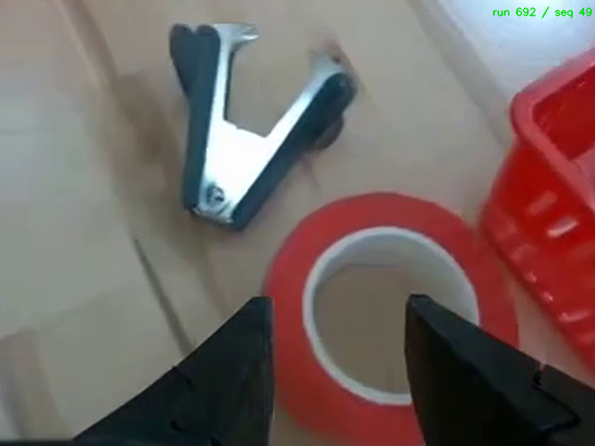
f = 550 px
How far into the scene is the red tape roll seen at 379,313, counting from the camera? 154 mm
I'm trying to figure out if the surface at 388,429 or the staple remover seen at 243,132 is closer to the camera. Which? the surface at 388,429
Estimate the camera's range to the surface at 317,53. 185 mm
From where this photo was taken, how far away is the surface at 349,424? 123 mm
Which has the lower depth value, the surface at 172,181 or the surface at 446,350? the surface at 446,350
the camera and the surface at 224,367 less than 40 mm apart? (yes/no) no
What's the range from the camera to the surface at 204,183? 148 mm
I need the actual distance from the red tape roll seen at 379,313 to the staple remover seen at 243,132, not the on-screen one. 62 mm
